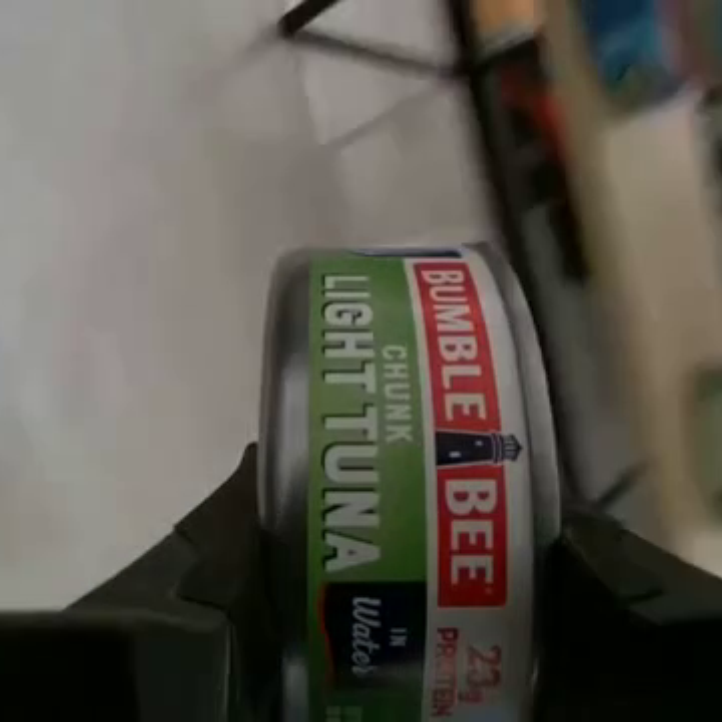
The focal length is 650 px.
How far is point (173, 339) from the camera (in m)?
0.281
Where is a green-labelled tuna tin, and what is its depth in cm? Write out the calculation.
Position in the image: (410, 482)
Edges: (257, 482), (558, 482)
Span in the image = 558 - 257 = 301 px
Physical span ~ 3.8 cm
Depth = focal length * physical span / span in the image = 650 * 3.8 / 301 = 8.2 cm
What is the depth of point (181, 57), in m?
0.305
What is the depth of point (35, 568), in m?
0.224
